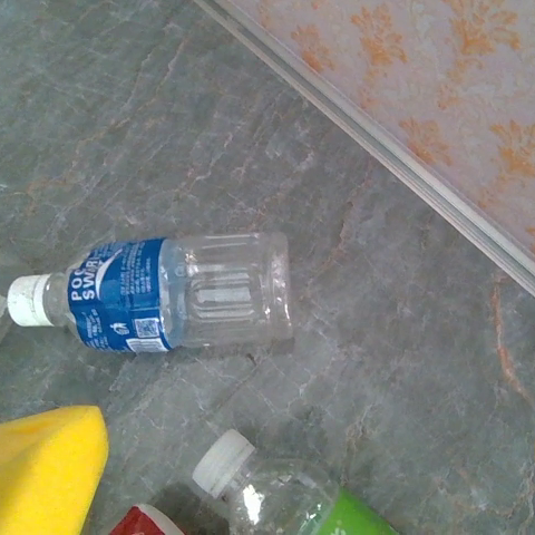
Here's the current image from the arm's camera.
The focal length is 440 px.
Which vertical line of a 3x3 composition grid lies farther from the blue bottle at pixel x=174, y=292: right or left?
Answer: right
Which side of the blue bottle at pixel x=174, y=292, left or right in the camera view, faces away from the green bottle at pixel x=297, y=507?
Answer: left
